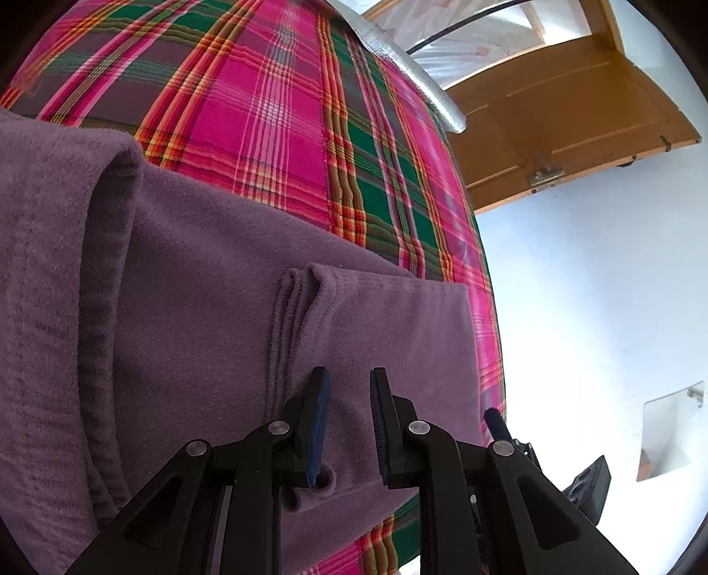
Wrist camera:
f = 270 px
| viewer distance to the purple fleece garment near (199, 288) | 9.1 centimetres |
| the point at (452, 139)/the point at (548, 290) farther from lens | the point at (452, 139) |
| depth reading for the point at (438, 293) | 18.4 centimetres |
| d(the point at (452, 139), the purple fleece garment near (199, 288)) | 158.4 centimetres |
